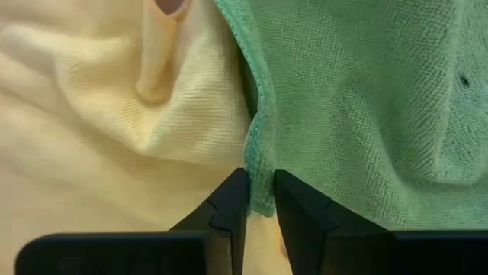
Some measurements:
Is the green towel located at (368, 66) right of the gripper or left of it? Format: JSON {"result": "right"}
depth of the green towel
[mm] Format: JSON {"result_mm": 123}
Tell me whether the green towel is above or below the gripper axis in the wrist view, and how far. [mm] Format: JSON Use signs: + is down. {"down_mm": -45}
